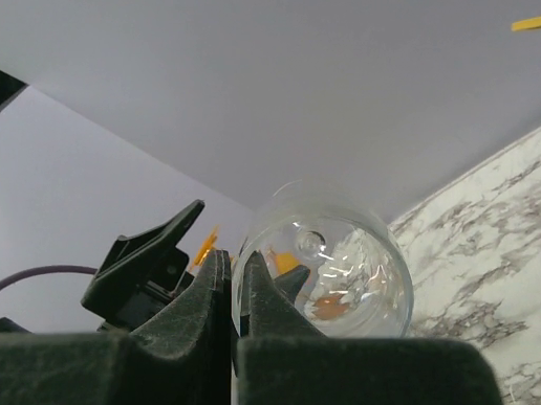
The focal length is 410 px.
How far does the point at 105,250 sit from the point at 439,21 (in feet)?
2.571

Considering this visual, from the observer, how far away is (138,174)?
1.036 m

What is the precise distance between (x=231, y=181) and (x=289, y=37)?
0.446 meters

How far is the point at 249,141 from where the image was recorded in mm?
907

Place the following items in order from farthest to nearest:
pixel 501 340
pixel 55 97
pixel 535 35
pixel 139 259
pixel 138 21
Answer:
pixel 55 97 → pixel 138 21 → pixel 535 35 → pixel 501 340 → pixel 139 259

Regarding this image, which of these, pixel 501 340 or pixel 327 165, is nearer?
pixel 501 340

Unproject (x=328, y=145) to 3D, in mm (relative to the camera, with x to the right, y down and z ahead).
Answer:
(117, -114, 836)

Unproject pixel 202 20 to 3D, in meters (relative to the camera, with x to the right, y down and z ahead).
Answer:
(-0.116, -0.313, 0.704)

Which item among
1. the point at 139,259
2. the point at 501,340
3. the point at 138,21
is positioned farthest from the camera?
the point at 138,21

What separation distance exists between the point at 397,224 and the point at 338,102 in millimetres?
317

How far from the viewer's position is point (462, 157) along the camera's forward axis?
0.748 meters

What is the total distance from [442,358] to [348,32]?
0.676 m

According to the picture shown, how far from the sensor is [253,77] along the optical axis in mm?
766

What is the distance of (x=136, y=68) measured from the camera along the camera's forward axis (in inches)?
33.31

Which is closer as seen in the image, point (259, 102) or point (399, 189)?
point (259, 102)

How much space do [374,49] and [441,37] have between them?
9.7cm

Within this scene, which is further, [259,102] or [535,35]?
[259,102]

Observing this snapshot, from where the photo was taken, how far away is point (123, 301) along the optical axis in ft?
0.767

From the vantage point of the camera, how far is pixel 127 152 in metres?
1.051

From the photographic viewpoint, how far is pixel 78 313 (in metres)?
0.833

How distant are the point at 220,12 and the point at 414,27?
308mm

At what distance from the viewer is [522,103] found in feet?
2.083

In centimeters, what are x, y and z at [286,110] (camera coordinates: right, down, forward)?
(3.1, -17.8, 80.1)
